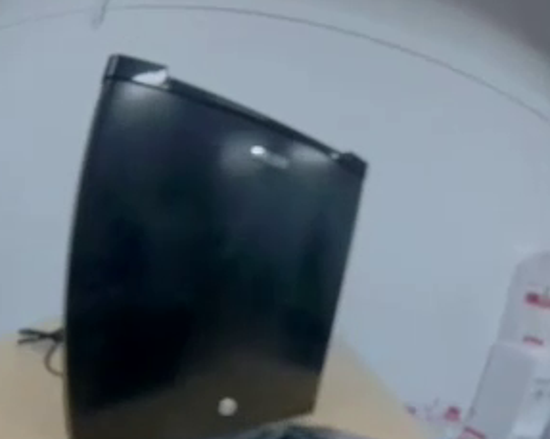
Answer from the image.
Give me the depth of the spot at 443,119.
approximately 1291 millimeters

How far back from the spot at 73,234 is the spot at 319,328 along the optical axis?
approximately 189 millimeters

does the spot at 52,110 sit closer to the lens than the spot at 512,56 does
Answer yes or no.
yes

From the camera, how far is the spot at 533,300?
approximately 1084 millimeters

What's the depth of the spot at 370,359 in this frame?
approximately 1135 millimeters

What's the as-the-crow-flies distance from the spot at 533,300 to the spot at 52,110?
approximately 2470 millimeters

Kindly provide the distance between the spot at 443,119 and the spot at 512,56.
approximately 786 millimeters

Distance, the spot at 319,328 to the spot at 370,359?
approximately 881 millimeters

